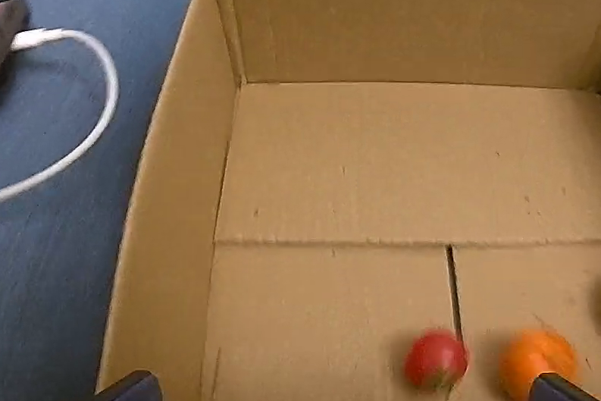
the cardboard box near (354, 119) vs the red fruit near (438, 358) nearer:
red fruit
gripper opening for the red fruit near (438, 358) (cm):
3
